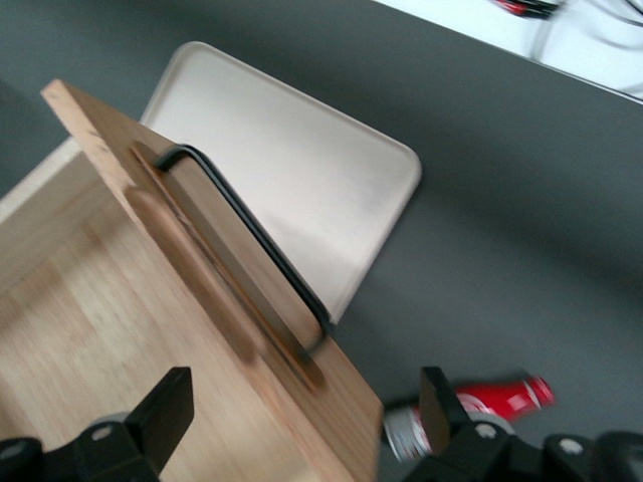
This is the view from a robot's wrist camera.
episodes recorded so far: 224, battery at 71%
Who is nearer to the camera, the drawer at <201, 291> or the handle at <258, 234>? the drawer
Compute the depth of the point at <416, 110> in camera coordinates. ~49.3 centimeters
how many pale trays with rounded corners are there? there's just one.
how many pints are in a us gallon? 8 pints
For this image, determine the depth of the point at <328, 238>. ~51.1 centimeters
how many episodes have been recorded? 224 episodes
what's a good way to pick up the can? grip it gently around the middle so it doesn't get crushed or roll off.
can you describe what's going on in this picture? a light wooden drawer with a black handle sits over a dark grey surface, next to a pale tray with rounded corners. a red and silver can lies on its side near the bottom, and black gripper parts poke in along the lower edge.
